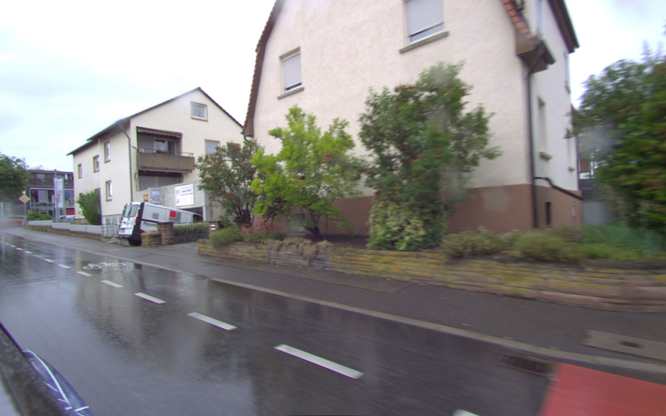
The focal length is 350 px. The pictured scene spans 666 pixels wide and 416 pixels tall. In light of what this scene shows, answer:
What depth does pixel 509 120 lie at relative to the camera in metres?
7.29

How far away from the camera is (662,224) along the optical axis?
17.6ft

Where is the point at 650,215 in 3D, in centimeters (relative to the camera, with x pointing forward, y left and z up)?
(574, -536, -14)

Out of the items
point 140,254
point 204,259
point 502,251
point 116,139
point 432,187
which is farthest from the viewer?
point 116,139

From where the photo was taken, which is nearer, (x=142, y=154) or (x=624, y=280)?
(x=624, y=280)

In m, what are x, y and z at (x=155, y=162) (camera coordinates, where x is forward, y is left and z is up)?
(22.78, 11.32, 2.86)

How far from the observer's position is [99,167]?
31.6 metres

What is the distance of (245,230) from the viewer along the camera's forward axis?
31.3ft

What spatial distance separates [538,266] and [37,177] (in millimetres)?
80219

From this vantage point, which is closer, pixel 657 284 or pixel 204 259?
pixel 657 284

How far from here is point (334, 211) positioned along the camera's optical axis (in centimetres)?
809

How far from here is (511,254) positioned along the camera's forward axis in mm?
5295

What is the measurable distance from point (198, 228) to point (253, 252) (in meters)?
7.38

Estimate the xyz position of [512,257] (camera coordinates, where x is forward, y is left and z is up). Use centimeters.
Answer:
(510, -272, -73)

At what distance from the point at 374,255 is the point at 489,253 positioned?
2.11m

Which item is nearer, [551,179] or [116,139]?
[551,179]

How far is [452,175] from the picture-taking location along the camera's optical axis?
5.98 m

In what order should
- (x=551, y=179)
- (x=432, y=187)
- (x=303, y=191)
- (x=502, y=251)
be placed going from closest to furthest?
1. (x=502, y=251)
2. (x=432, y=187)
3. (x=551, y=179)
4. (x=303, y=191)

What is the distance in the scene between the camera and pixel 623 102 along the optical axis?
18.7 feet

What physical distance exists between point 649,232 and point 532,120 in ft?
9.30

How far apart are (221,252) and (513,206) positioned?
25.6 ft

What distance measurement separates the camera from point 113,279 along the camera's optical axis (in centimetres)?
2444

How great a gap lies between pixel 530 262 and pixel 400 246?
7.27 ft
